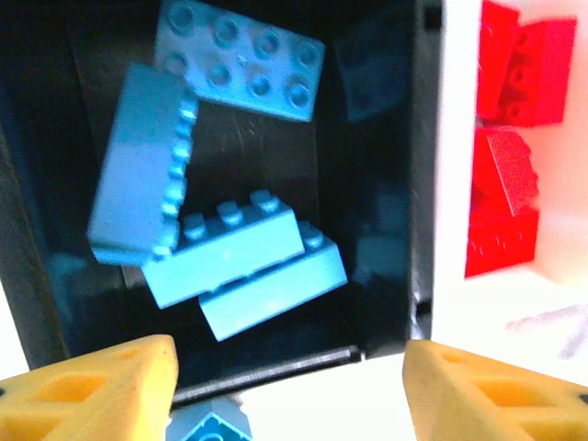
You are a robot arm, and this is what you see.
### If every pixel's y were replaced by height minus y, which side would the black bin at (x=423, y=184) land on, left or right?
right

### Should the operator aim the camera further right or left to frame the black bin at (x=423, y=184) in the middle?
right

